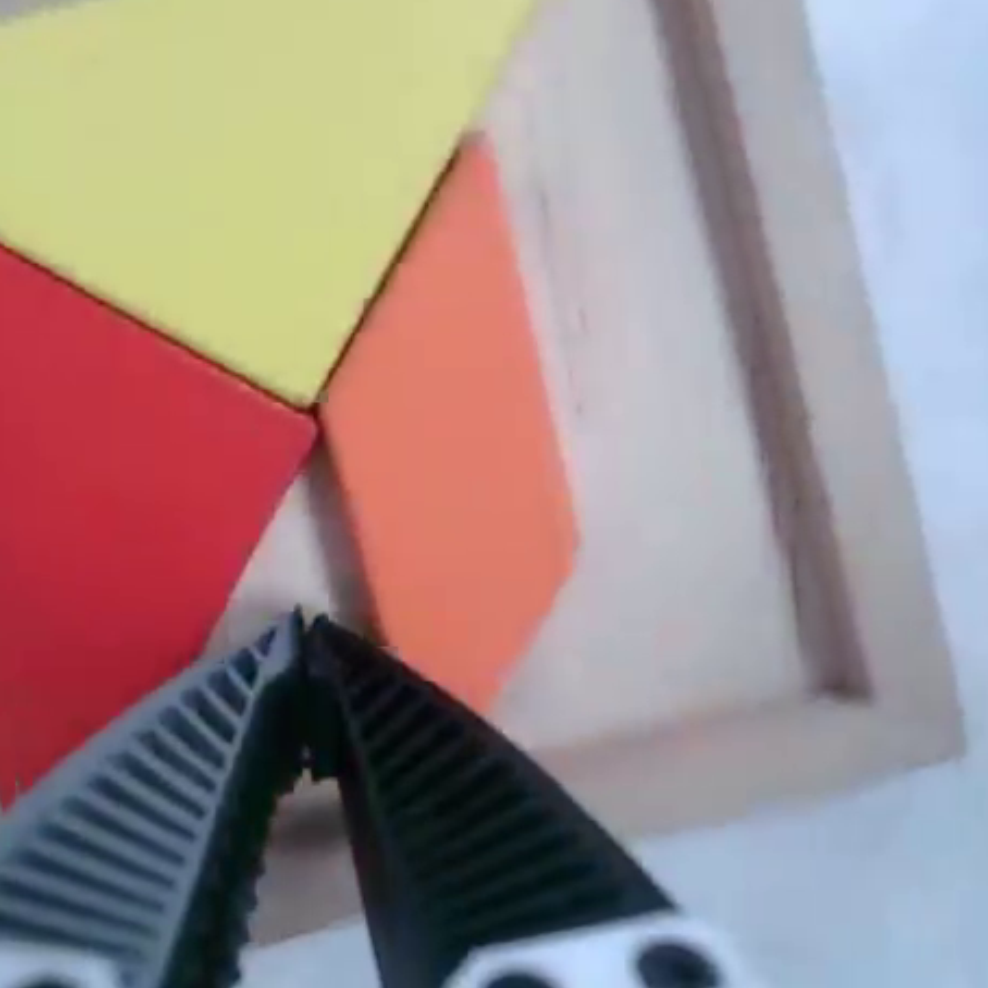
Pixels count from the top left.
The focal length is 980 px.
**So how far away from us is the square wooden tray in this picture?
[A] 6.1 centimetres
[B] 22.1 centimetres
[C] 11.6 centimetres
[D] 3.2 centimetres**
[C]

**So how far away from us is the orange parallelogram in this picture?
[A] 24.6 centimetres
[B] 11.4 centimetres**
[B]

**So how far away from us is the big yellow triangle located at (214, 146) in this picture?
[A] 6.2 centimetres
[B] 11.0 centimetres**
[B]

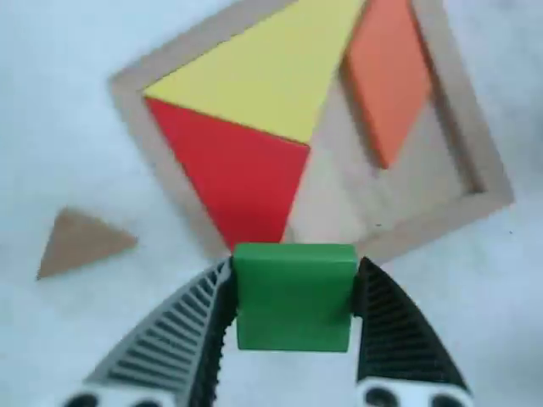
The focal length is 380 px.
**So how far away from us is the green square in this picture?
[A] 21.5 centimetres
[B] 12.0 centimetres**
[B]

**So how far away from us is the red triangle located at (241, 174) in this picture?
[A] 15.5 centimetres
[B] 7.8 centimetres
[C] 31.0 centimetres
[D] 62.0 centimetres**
[A]

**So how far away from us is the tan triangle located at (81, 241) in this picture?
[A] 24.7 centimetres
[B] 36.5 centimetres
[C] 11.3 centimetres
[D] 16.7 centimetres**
[D]

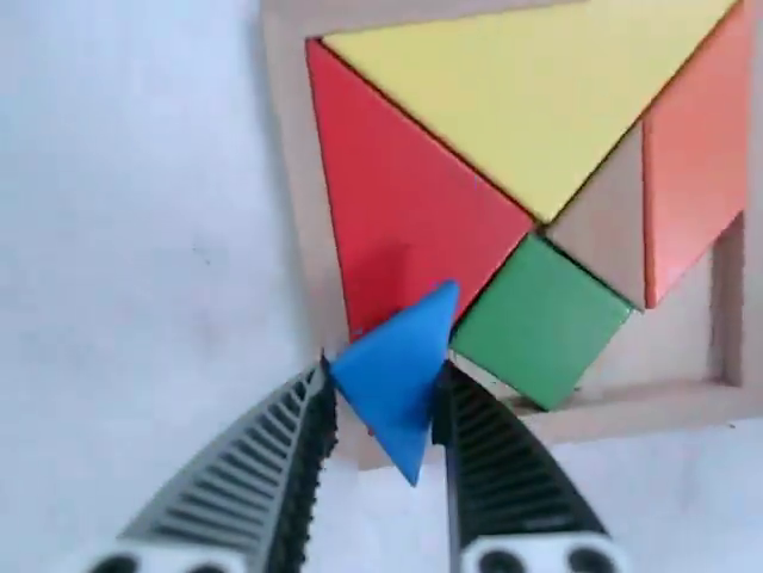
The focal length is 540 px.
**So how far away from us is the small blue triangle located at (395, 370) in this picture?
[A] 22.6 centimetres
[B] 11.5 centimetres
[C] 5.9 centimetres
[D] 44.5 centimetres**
[B]

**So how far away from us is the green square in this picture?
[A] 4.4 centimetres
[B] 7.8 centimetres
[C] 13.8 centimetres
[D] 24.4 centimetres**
[C]

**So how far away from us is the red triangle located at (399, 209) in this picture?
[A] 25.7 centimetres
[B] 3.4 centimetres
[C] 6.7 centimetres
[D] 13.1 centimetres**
[D]

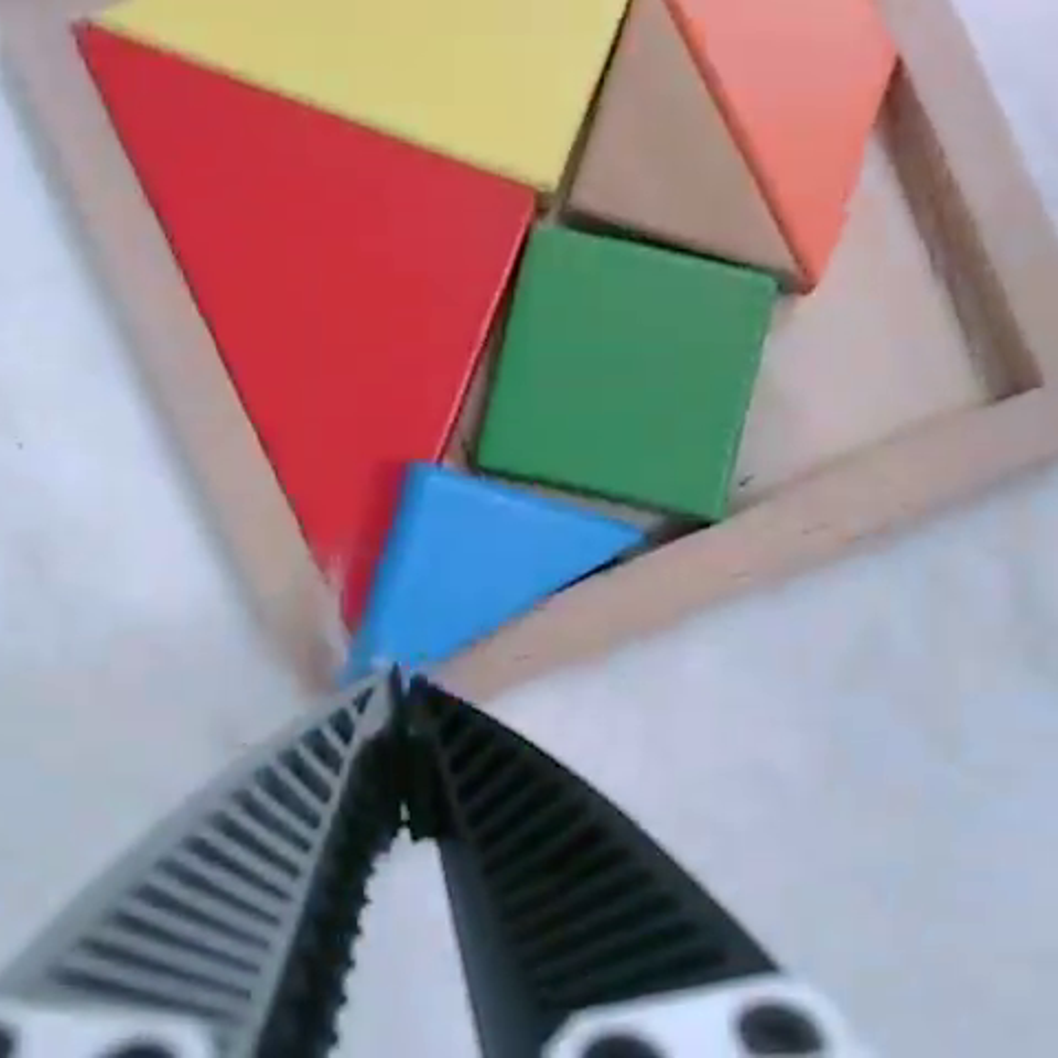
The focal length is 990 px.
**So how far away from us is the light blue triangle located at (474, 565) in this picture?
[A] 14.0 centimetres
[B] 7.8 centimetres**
[A]

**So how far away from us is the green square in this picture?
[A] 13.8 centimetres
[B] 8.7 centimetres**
[A]

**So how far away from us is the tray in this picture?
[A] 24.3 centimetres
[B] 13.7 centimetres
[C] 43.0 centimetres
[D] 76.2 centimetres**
[B]

